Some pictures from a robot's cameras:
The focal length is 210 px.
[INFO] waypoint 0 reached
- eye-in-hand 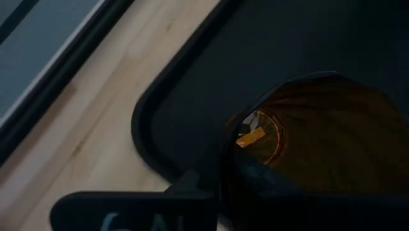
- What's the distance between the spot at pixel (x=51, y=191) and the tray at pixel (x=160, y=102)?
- Around 17.0 cm.
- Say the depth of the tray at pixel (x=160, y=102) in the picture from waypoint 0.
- Around 27.0 cm.
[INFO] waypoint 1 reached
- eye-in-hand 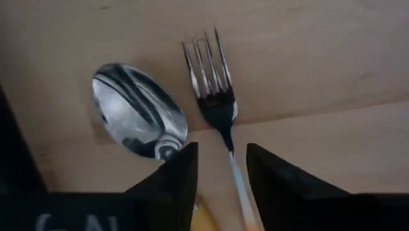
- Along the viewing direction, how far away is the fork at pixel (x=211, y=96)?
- Around 11.6 cm.
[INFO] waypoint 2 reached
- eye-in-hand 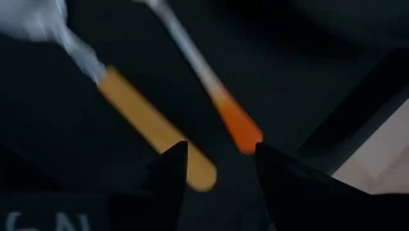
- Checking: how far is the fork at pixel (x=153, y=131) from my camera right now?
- Around 12.1 cm.
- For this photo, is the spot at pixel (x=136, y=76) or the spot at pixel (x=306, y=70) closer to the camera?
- The spot at pixel (x=136, y=76).
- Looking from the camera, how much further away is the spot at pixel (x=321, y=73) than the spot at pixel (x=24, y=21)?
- Around 4.1 cm.
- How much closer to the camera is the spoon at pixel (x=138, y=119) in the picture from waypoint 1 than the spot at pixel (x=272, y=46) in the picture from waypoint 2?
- 2.4 cm.
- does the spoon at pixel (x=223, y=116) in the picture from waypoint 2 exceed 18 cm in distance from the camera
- Nope.
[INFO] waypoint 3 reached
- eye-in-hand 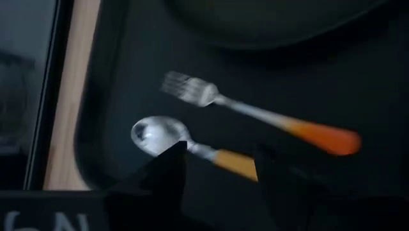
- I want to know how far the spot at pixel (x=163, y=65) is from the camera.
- Around 23.4 cm.
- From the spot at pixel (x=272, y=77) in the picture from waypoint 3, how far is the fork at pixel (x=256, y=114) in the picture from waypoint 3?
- Around 3.5 cm.
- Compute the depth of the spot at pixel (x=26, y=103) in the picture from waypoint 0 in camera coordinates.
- Around 25.7 cm.
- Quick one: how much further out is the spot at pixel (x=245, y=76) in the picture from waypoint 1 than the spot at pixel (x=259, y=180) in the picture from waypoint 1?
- Around 2.8 cm.
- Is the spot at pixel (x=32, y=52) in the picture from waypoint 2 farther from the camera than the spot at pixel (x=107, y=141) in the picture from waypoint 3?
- Nope.
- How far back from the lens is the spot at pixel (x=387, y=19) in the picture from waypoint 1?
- Around 10.8 cm.
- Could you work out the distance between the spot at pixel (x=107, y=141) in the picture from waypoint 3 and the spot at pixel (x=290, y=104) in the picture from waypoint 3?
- Around 22.5 cm.
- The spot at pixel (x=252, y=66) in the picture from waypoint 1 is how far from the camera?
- Around 11.4 cm.
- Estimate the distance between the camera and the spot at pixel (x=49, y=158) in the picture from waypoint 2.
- Around 11.9 cm.
